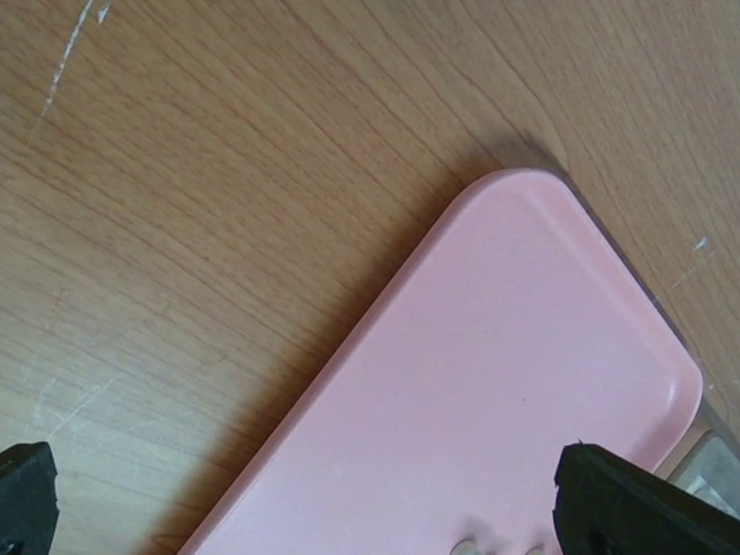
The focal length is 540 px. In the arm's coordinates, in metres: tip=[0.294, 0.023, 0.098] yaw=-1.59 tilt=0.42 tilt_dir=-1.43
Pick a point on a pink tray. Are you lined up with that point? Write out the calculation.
Pink tray: at (515, 345)
Going straight down, the gripper lands at: (194, 302)
Offset right in the picture ≈ 0.134 m
Offset up in the picture ≈ -0.040 m
Picture right, in the arm's axes = (cos(yaw), sin(yaw)) = (cos(-1.59), sin(-1.59)) = (-0.019, -1.000)
Picture up, in the arm's axes = (-sin(yaw), cos(yaw)) = (1.000, -0.019)
Move = offset right · picture right + offset up · picture up = 0.134 · (-0.019, -1.000) + (-0.040) · (1.000, -0.019) = (-0.043, -0.133) m
Goal = tip + move = (0.294, 0.023) + (-0.043, -0.133) = (0.251, -0.110) m
Distance to move = √((-0.043)² + (-0.133)²) = 0.140 m
Lined up (within 0.02 m)? 0.140 ≥ 0.02, so no
